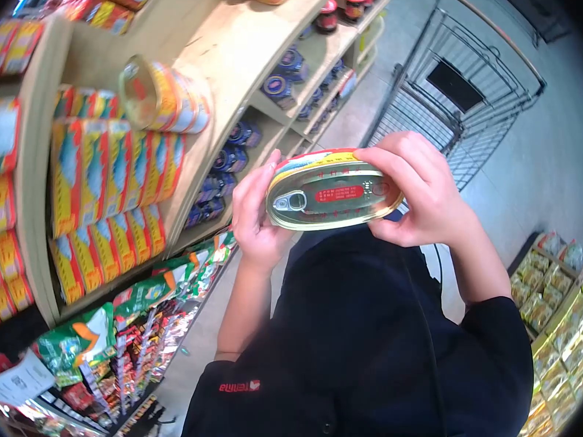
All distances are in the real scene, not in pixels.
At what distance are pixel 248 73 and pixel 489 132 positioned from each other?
0.865 metres

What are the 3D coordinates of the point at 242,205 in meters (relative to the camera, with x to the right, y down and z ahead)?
(-0.052, -0.014, 0.237)

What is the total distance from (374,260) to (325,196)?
0.636 feet

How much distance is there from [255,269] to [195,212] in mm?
341

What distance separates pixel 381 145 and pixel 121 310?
528 millimetres

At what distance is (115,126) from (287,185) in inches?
9.21

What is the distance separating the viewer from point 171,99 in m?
0.237

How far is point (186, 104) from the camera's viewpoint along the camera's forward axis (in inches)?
10.52

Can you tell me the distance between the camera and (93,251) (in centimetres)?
24.1

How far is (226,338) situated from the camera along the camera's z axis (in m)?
0.358

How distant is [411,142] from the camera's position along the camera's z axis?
167mm

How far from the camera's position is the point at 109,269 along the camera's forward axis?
271 millimetres

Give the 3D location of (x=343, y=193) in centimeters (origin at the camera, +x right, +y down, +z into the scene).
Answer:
(5.2, -2.5, 22.0)

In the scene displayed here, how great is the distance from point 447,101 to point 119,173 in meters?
1.088

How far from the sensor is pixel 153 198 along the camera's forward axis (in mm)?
329

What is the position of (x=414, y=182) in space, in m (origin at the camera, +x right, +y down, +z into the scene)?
(0.101, -0.030, 0.164)

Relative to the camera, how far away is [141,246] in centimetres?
34.5

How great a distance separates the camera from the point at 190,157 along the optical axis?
1.181 ft
